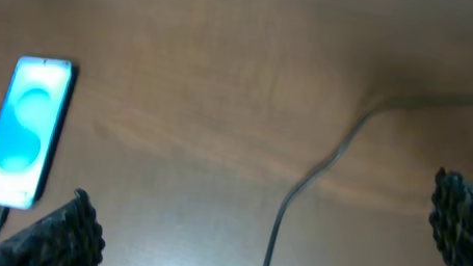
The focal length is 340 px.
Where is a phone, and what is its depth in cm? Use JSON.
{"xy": [15, 165], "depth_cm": 35.3}
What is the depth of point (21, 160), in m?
0.354
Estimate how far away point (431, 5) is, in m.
0.368
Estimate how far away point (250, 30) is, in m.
0.381
